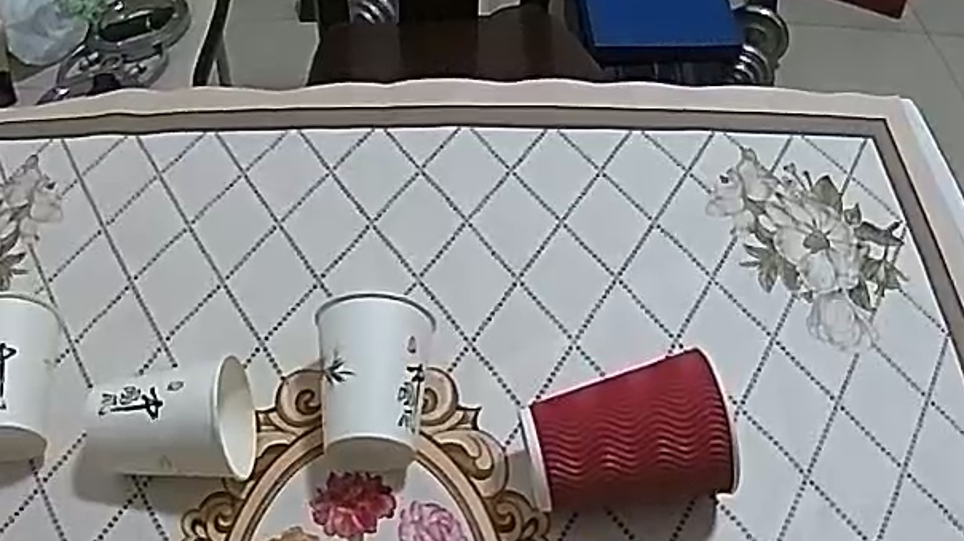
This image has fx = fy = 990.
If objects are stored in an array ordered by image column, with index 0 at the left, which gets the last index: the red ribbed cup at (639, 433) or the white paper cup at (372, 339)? the red ribbed cup
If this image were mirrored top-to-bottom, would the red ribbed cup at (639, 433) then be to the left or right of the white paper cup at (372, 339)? right
